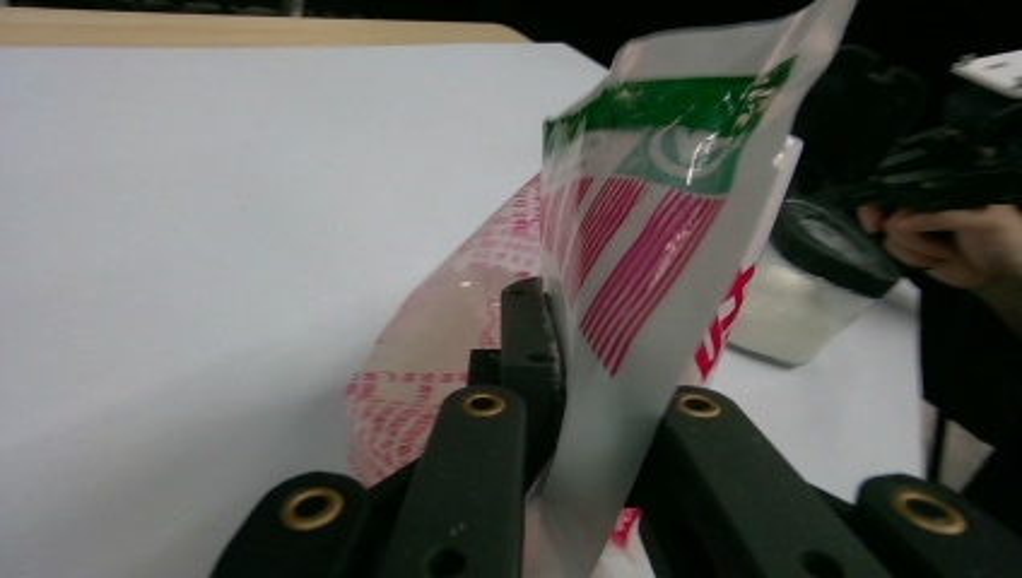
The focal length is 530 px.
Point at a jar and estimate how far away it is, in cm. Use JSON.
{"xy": [825, 270], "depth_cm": 27.9}
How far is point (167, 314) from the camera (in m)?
0.204
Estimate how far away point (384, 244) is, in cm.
28.0
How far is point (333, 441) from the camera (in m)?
0.190
